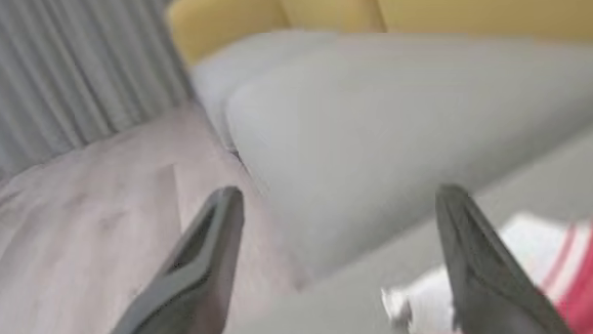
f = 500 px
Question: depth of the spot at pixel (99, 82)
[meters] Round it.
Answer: 3.39 meters

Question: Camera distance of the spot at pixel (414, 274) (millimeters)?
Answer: 383 millimeters

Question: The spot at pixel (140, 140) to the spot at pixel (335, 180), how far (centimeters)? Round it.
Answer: 250 centimeters

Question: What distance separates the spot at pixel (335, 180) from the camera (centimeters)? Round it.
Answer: 68 centimeters

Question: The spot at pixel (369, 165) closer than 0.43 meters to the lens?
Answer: No

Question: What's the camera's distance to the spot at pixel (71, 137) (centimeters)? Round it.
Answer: 343 centimeters

